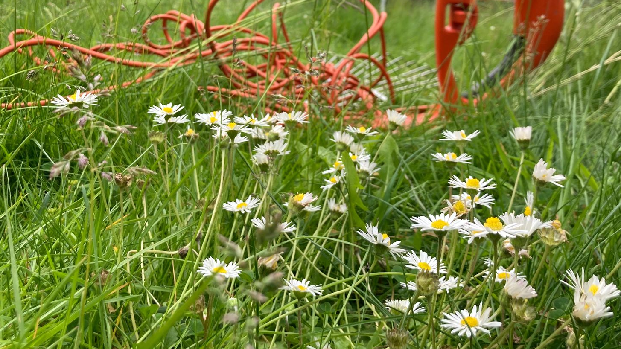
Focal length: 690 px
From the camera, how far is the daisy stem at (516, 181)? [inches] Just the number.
12.5
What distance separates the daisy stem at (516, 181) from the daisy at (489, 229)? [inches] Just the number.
2.4
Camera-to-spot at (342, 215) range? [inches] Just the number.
13.2
